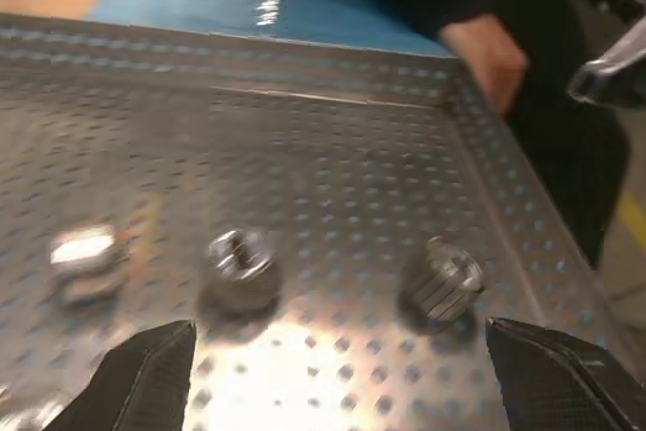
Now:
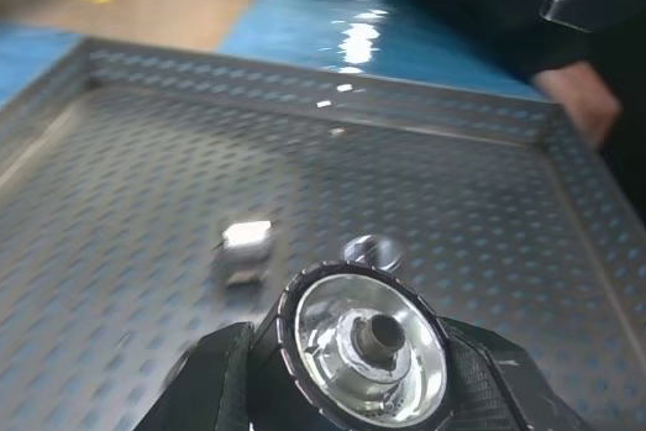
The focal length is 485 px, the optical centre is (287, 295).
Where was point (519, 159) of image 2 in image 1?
[422, 123]
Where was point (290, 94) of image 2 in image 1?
[165, 63]
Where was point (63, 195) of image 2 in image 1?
out of view
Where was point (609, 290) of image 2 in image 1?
[518, 266]
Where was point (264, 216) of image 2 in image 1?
[125, 212]
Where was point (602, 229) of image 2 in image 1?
[507, 196]
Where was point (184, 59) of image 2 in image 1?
[29, 26]
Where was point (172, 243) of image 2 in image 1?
[5, 256]
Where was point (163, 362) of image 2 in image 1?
out of view
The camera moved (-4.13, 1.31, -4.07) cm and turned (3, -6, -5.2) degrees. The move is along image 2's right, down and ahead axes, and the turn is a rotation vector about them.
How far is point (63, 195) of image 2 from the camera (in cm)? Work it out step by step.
Match in image 1: out of view, so can't triangulate
Estimated depth ≈ 30.8 cm
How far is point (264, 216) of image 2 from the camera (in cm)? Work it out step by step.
Match in image 1: (125, 212)
Lens distortion: small
Without the rotation = (125, 212) rotated by (-3, 6, 5.2) degrees = (187, 228)
Shift in x = 187 - 264 = -77 px
Pixels from centre = 187 - 287 = -100 px
Depth = (focal length * move right - pixels from centre * move ahead) / shift = (485 * (-4.13) - (-100) * (-4.07)) / (-77) = (-2003.05 - 407) / (-77) = -2410.05 / (-77) = 31.3 cm
